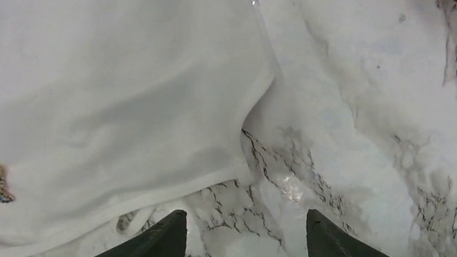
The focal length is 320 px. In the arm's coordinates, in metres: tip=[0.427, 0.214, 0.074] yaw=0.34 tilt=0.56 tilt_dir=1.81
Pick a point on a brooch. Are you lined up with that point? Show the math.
Brooch: pixel (4, 197)
Where the gripper would land: (242, 178)
Offset right in the picture ≈ -0.149 m
Offset up in the picture ≈ -0.009 m
Picture right, in the arm's axes = (cos(yaw), sin(yaw)) = (cos(0.34), sin(0.34)) = (0.943, 0.333)
Picture up, in the arm's axes = (-sin(yaw), cos(yaw)) = (-0.333, 0.943)
Move = offset right · picture right + offset up · picture up = -0.149 · (0.943, 0.333) + (-0.009) · (-0.333, 0.943) = (-0.138, -0.058) m
New position = tip + move = (0.427, 0.214) + (-0.138, -0.058) = (0.289, 0.156) m
Distance to move = √((-0.138)² + (-0.058)²) = 0.150 m
Lined up (within 0.02 m)? 0.150 ≥ 0.02, so no
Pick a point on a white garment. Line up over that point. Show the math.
White garment: pixel (132, 80)
Where the gripper would land: (242, 178)
Offset right in the picture ≈ -0.061 m
Offset up in the picture ≈ 0.061 m
Picture right, in the arm's axes = (cos(yaw), sin(yaw)) = (cos(0.34), sin(0.34)) = (0.943, 0.333)
Picture up, in the arm's axes = (-sin(yaw), cos(yaw)) = (-0.333, 0.943)
Move = offset right · picture right + offset up · picture up = -0.061 · (0.943, 0.333) + 0.061 · (-0.333, 0.943) = (-0.078, 0.037) m
New position = tip + move = (0.427, 0.214) + (-0.078, 0.037) = (0.349, 0.251) m
Distance to move = √((-0.078)² + 0.037²) = 0.086 m
Already lined up (within 0.02 m)? 0.086 ≥ 0.02, so no
